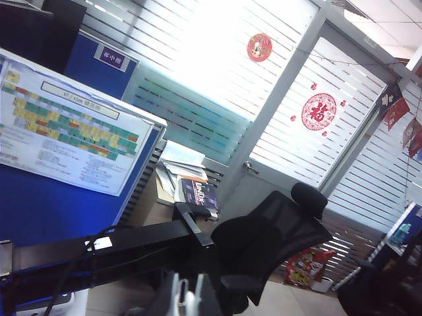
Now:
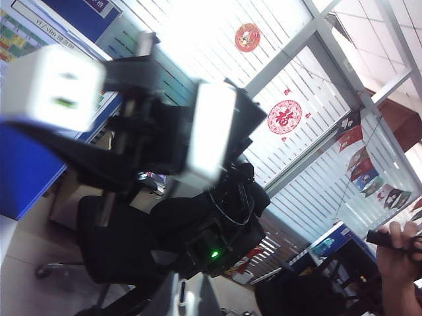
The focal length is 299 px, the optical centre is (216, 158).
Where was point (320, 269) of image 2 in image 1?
[404, 259]
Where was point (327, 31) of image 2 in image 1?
[338, 16]
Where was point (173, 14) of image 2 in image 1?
[184, 48]
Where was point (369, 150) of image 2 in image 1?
[420, 120]
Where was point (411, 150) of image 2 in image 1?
out of view
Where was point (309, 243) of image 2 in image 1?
[384, 233]
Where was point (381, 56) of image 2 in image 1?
[404, 22]
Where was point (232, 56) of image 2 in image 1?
[250, 69]
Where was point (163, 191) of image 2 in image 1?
[217, 216]
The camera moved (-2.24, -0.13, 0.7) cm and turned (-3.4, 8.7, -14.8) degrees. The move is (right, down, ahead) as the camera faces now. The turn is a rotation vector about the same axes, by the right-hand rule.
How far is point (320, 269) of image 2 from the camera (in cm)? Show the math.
In image 1: (404, 259)
Lens distortion: small
With the camera's turn undone = (404, 259) rotated by (3.4, -8.7, 14.8) degrees = (317, 268)
Disparity in x = 317 - 320 = -3 px, too small to triangulate
Depth by eye ≈ 220.5 cm
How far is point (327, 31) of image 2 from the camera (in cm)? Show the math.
In image 1: (338, 16)
Lens distortion: small
With the camera's turn undone = (338, 16) rotated by (3.4, -8.7, 14.8) degrees = (323, 32)
Disparity in x = 323 - 327 = -4 px, too small to triangulate
Depth by eye ≈ 181.0 cm
